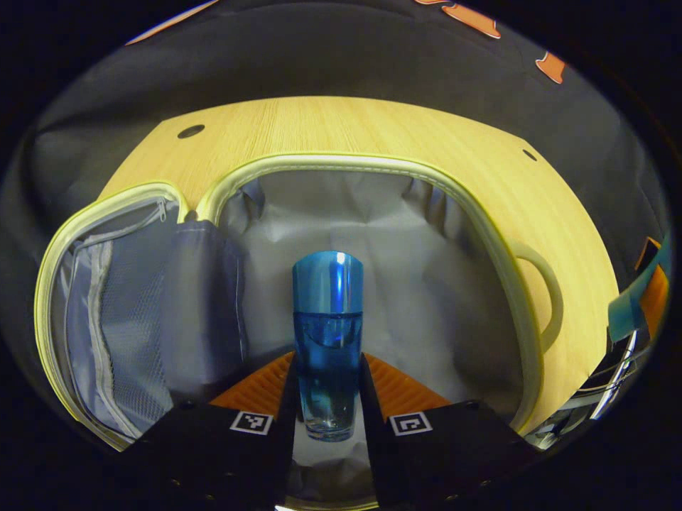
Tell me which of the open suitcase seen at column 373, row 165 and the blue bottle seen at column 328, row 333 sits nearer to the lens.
the blue bottle
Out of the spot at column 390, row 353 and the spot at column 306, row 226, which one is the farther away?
the spot at column 306, row 226
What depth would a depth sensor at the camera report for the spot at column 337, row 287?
12.3cm
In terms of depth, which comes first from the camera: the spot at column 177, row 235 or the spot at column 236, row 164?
the spot at column 177, row 235
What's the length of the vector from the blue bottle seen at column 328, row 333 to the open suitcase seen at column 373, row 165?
15.5cm
